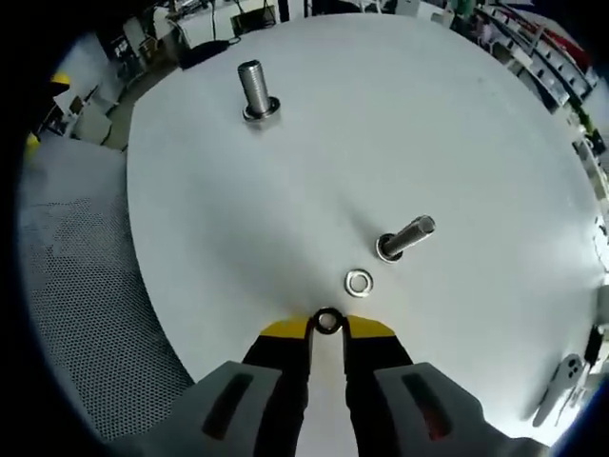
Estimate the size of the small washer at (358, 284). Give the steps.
True span ≈ 1.8 cm
Edge pixels: (358, 269), (358, 297)
Span in pixels = 297 - 269 = 28 px
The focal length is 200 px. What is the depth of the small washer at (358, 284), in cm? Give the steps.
Depth = focal length * true span / span in pixels = 200 * 1.8 / 28 = 12.9 cm
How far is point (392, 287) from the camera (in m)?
0.126
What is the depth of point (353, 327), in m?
0.090
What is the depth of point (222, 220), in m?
0.141
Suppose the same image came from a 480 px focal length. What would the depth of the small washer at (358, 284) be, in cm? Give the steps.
Depth = focal length * true span / span in pixels = 480 * 1.8 / 28 = 30.9 cm
